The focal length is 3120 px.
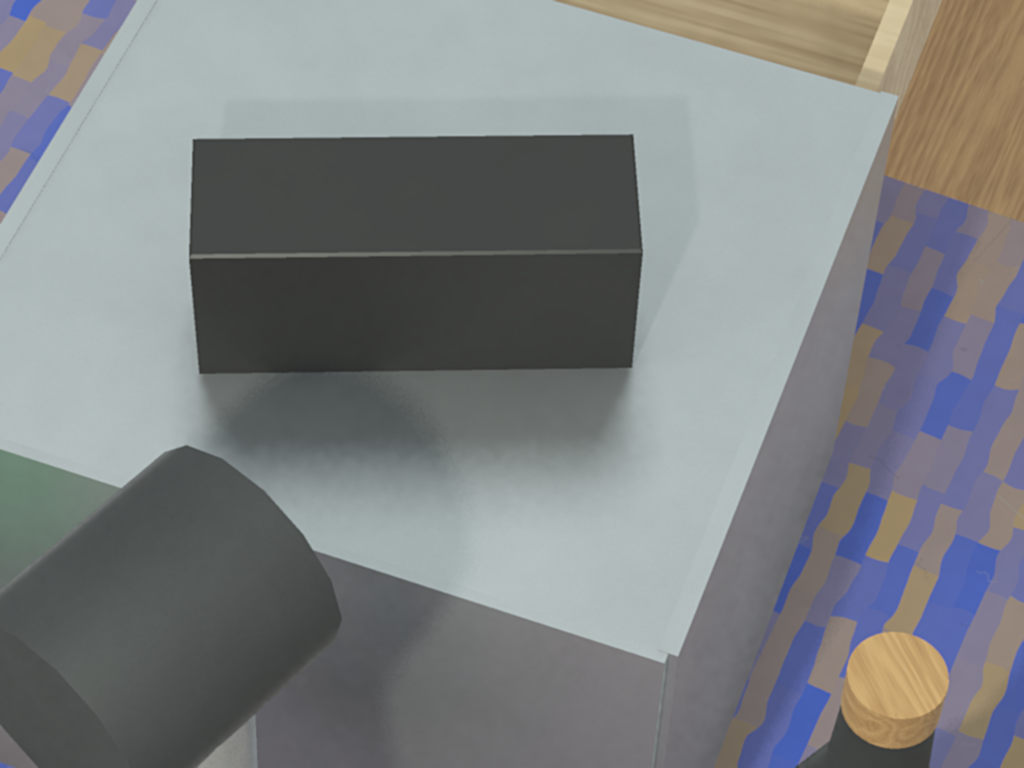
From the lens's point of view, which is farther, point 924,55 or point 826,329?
point 924,55

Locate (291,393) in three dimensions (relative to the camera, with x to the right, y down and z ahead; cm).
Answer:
(-7.1, 0.3, 100.1)

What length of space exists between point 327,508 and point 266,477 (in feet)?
0.074

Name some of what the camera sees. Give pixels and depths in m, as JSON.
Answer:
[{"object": "block", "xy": [414, 253], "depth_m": 0.960}]

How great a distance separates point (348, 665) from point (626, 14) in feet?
1.135

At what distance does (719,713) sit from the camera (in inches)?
44.20

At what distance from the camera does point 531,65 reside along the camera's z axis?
1090mm

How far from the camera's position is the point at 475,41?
1.096 metres

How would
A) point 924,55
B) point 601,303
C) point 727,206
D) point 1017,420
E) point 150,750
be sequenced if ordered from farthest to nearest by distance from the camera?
1. point 924,55
2. point 1017,420
3. point 727,206
4. point 601,303
5. point 150,750

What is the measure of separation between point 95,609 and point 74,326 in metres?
0.276

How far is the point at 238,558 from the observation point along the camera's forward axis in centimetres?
76.7

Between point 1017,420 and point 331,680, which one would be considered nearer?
point 331,680

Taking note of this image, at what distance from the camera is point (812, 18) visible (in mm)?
1244

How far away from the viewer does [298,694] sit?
1039 millimetres

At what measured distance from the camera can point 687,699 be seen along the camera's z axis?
3.302 feet

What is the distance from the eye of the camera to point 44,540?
1.020 m

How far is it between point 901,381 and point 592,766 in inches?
12.80

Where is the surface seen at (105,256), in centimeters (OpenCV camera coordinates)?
(-13.5, -4.2, 103.3)
